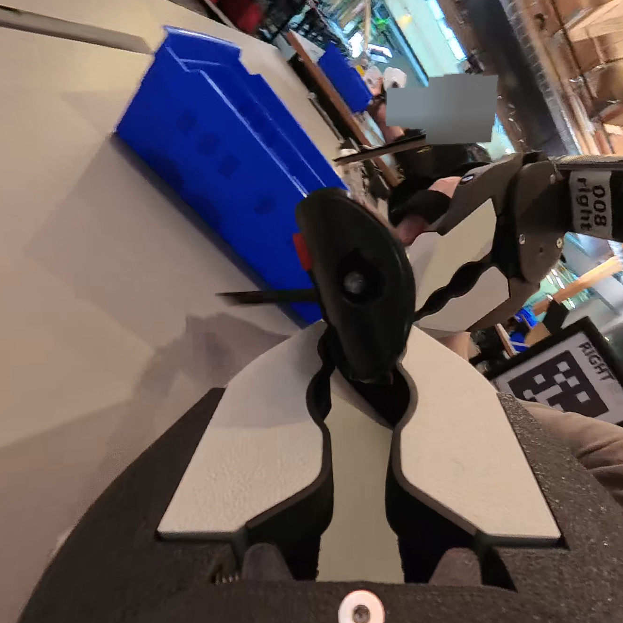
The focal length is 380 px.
Which is further off, the spot at pixel (285,299) or the black remote at (355,284)? Tell me briefly. Answer: The farther one is the spot at pixel (285,299).
Based on this photo, what's the distance between the spot at pixel (511,257) and the black remote at (355,284)? Tell me briefly. Answer: Around 0.175 m.
What's the depth to the spot at pixel (552,313)? Tell me briefly. Answer: Looks like 3.328 m.
I need the actual distance from the spot at pixel (285,299) to the spot at pixel (177,261), not the on-screen one. Tell me briefly. Answer: They're about 0.098 m apart.
Find the real distance, not the image one, between the spot at pixel (552,313) and the spot at pixel (91,314). Tell me briefly. Answer: Roughly 3.925 m.
